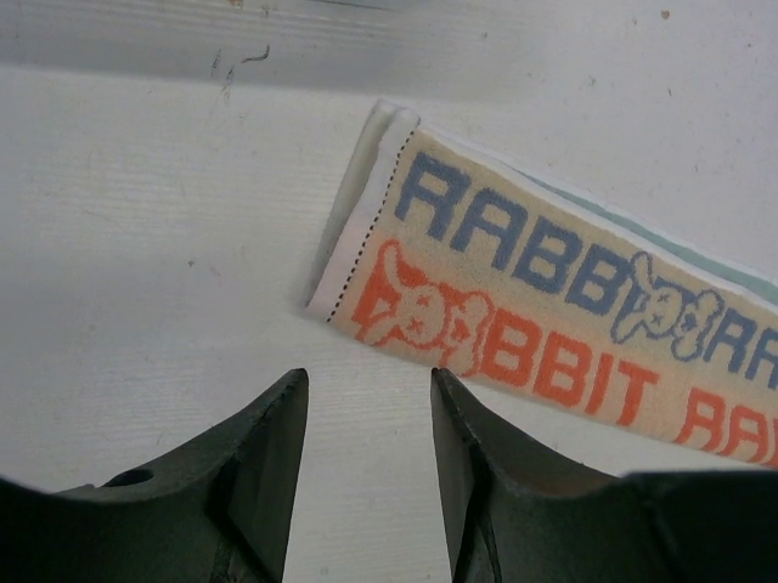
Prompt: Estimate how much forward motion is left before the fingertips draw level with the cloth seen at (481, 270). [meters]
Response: 0.116 meters along the approach axis.

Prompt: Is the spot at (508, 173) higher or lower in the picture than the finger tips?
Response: In the picture, the spot at (508, 173) appears higher than the finger tips.

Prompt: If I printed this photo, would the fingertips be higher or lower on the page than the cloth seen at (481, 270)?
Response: In the photo, the fingertips appear lower than the cloth seen at (481, 270).

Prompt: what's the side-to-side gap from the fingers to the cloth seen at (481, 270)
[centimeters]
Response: From here, 5.9 centimeters right.

